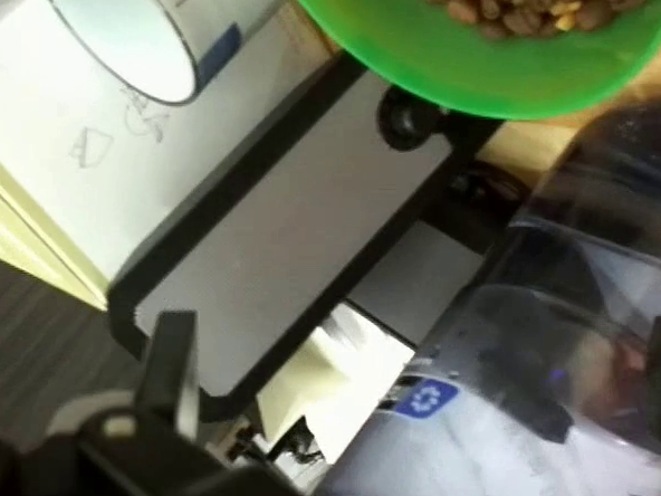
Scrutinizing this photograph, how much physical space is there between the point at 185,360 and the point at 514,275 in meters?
0.141

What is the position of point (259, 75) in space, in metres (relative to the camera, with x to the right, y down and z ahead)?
(-0.031, -0.075, 0.354)

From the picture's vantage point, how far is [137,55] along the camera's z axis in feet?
0.914

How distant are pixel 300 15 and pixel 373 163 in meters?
0.108

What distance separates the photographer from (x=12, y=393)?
2.472 ft

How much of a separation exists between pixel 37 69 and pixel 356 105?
11.6cm

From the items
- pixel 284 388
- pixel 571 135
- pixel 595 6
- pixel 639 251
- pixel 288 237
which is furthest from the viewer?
pixel 284 388

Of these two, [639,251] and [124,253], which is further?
[124,253]

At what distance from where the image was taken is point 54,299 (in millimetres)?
777

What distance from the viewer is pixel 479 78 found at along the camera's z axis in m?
0.240

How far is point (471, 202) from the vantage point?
0.344 meters

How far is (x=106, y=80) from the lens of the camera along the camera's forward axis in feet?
1.007

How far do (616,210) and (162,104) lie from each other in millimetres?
157

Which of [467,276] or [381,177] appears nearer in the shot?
[381,177]

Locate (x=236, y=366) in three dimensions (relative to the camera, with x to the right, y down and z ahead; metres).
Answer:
(-0.032, 0.040, 0.276)

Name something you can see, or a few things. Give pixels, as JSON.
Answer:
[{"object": "large clear bottle", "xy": [528, 445]}]

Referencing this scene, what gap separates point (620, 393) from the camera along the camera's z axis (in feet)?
0.739

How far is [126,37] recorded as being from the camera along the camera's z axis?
0.274m
